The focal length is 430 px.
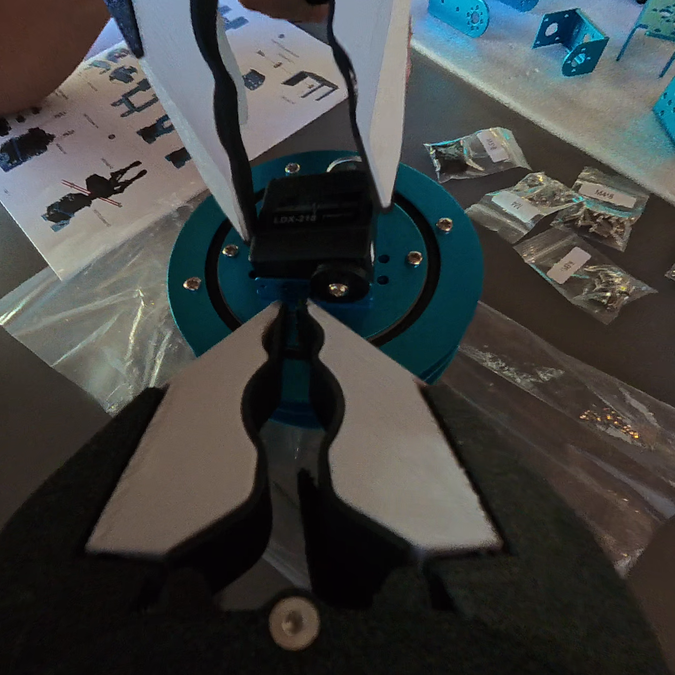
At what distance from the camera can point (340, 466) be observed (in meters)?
0.08

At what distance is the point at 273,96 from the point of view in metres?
0.34

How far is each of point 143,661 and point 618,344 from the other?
24.8 cm

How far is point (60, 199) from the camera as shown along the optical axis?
290 millimetres

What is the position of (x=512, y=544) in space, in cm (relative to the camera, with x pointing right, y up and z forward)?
(2.5, -3.1, 6.6)

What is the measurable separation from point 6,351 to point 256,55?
30.8cm

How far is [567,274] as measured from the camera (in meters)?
0.25

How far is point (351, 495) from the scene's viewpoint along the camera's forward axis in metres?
0.07

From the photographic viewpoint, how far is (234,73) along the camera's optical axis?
169 millimetres

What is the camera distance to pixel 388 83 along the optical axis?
12.7 cm

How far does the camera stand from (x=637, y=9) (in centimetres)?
37.5

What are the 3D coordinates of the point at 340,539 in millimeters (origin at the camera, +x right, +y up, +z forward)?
(0, -34, 71)

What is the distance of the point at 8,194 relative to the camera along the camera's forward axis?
0.29 metres

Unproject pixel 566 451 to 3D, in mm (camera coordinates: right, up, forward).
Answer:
(102, -52, 205)

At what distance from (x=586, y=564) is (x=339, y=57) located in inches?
5.41
